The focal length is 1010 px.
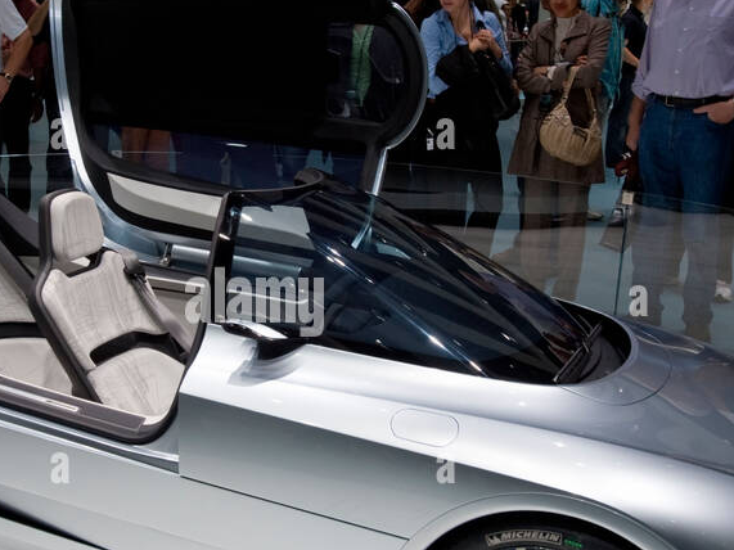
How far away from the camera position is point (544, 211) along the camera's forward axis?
4.85m

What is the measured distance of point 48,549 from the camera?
2.29m

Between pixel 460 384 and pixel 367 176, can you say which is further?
pixel 367 176

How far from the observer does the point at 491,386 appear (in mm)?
2058

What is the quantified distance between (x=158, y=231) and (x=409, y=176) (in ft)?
6.21

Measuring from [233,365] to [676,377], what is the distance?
979mm

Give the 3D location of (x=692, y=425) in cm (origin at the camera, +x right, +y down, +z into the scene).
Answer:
(64, 30, 208)

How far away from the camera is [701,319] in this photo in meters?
4.24

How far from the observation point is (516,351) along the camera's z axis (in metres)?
2.22

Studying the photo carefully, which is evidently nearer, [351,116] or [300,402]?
[300,402]

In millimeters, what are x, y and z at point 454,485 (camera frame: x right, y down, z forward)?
(163, 398, 1913)

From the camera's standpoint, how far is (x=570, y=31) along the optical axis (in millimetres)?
5571

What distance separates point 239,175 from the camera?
12.6 ft

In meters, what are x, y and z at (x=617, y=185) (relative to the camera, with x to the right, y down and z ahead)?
(1.15, -0.40, 4.94)

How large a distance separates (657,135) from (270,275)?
2.83 metres

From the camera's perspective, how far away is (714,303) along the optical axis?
4.20 metres

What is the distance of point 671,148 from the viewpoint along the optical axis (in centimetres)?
453

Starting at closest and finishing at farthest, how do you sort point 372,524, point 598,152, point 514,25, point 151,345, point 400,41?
point 372,524 → point 151,345 → point 400,41 → point 598,152 → point 514,25

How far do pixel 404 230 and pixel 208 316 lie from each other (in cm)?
57

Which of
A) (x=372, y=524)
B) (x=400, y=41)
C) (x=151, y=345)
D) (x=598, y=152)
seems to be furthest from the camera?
(x=598, y=152)

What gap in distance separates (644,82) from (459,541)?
311 centimetres

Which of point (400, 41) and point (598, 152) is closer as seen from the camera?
point (400, 41)

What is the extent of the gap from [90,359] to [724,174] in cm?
302
